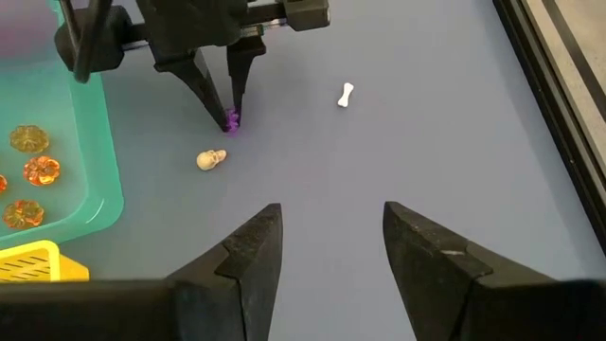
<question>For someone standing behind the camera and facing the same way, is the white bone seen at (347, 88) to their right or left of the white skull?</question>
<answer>right</answer>
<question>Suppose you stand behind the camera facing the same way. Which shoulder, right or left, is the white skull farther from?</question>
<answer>right</answer>
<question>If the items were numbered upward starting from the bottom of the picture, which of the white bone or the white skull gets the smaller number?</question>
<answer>the white skull</answer>
